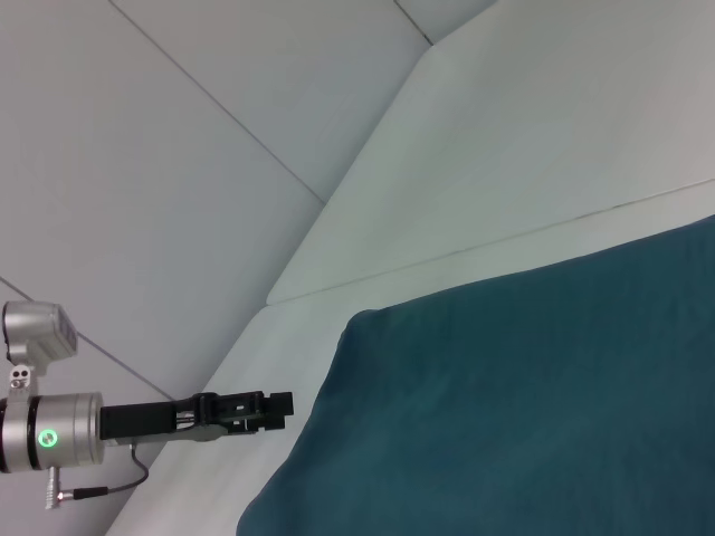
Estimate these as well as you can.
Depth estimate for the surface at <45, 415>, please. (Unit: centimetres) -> About 52.5 centimetres from the camera.
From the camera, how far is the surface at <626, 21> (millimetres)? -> Looks like 707 millimetres.
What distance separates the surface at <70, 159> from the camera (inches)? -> Maybe 35.2 inches.
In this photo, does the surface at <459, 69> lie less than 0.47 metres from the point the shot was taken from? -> No
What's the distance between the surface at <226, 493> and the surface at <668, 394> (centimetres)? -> Somewhere around 46.1 centimetres.
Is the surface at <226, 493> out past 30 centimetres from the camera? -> Yes
